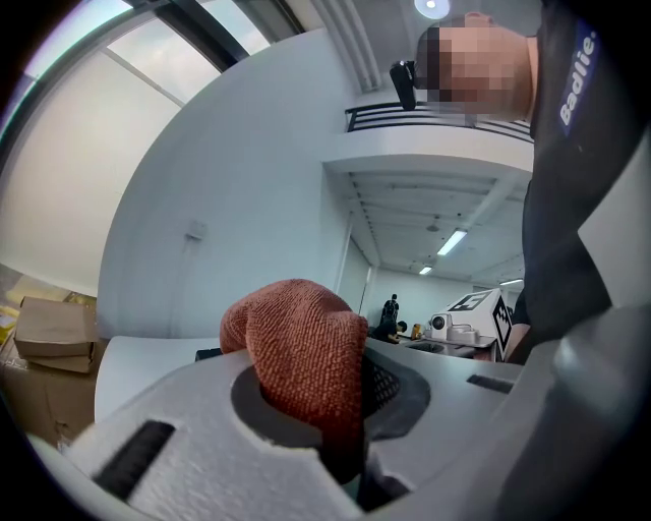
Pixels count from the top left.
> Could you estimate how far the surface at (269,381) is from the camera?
about 0.06 m
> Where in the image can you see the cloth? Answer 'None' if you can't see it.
(300,350)
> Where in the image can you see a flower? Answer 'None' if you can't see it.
None
